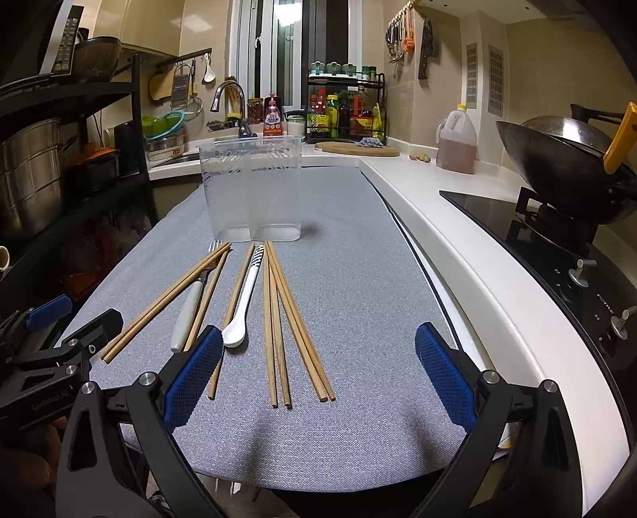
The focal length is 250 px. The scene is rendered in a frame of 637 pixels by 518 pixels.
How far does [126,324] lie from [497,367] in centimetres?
37.3

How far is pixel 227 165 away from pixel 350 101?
1.08 m

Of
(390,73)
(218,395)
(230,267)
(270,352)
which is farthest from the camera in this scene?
(390,73)

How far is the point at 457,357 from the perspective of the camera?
0.265 ft

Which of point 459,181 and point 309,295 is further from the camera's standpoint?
point 459,181

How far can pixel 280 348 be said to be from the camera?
0.653 feet

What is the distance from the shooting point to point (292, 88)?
1.17 meters

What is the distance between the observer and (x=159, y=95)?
3.247ft

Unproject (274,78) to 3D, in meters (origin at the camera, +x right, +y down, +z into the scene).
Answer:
(-0.260, -1.073, 1.131)

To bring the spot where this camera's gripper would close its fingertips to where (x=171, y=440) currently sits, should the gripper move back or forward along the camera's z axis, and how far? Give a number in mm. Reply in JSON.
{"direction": "back", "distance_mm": 89}

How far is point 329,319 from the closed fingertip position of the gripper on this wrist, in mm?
109

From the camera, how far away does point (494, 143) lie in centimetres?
67.6

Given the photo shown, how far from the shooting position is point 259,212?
353mm

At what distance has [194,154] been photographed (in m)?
1.17

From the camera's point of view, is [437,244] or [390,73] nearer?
[437,244]

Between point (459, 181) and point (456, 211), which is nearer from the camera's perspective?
point (456, 211)

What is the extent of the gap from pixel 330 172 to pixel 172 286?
0.59 m

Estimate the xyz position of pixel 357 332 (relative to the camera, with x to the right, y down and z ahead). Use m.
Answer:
(0.037, 0.068, 0.221)

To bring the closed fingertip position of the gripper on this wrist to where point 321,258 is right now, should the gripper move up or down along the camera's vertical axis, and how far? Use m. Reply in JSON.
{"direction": "up", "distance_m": 0.040}

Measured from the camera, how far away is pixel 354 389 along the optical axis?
0.17m

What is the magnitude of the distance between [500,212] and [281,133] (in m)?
1.14

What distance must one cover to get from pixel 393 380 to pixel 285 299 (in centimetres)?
13.6

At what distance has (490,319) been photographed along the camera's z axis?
0.17 m

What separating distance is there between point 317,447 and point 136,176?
1011 millimetres

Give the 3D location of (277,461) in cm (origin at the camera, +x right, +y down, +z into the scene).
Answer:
(-2.7, 13.2, 11.9)

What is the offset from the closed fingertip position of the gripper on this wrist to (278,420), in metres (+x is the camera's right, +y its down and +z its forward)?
(-0.029, 0.078, 0.017)

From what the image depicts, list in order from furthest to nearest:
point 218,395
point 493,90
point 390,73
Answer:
point 390,73, point 493,90, point 218,395
